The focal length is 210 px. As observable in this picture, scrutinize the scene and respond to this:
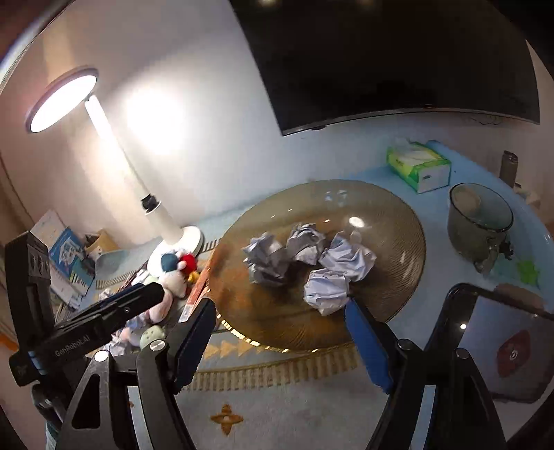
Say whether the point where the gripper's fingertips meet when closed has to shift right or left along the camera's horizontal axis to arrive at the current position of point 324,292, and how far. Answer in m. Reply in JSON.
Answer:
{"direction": "right", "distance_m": 0.047}

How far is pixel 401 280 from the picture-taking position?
0.636ft

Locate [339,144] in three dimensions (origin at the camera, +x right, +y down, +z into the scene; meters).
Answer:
(0.131, -0.220, 0.421)

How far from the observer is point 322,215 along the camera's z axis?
0.330 metres

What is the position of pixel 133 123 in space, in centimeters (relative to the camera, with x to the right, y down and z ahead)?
(-32.7, -27.0, 33.8)

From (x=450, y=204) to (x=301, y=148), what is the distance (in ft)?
1.045

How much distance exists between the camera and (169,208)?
497 mm

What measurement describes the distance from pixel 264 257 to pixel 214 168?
27.9cm

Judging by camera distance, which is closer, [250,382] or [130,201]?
[250,382]

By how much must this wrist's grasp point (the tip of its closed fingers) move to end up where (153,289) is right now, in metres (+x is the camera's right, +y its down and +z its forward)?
(-0.107, 0.002, 0.025)

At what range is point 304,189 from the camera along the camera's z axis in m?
0.341

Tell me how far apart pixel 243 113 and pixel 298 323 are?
1.282 ft

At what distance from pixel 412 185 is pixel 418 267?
275 millimetres

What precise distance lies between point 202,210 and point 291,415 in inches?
18.77

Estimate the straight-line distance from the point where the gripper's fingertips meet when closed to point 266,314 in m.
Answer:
0.140

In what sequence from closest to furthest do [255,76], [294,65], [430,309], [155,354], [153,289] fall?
1. [155,354]
2. [153,289]
3. [430,309]
4. [294,65]
5. [255,76]

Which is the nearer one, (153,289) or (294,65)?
(153,289)

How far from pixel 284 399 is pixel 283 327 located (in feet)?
0.278

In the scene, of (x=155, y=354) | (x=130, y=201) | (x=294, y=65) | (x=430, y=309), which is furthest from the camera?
(x=130, y=201)

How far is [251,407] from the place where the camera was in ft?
0.611

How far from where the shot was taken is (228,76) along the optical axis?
1.024 feet

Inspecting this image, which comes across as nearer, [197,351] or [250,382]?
[197,351]

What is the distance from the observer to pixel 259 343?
0.188 m

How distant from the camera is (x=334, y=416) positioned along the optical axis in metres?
0.156

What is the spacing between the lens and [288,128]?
30.5 centimetres

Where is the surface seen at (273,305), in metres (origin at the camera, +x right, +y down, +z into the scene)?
(-0.008, 0.081, 0.275)

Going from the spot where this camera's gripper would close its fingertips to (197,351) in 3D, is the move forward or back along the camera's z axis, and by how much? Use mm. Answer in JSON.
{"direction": "back", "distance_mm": 50}
